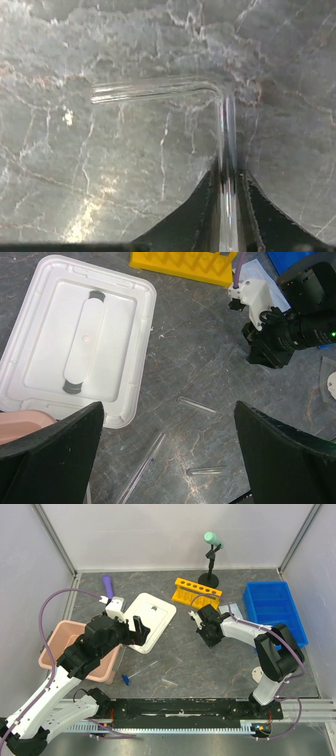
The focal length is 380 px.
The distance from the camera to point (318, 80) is 12 cm.
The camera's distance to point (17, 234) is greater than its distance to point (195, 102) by 4 cm.
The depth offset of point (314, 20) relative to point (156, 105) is -2 cm.
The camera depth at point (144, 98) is 13 cm.
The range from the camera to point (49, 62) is 13 cm.
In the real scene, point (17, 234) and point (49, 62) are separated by 9 cm, point to point.
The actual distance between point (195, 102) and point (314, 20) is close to 5 cm.
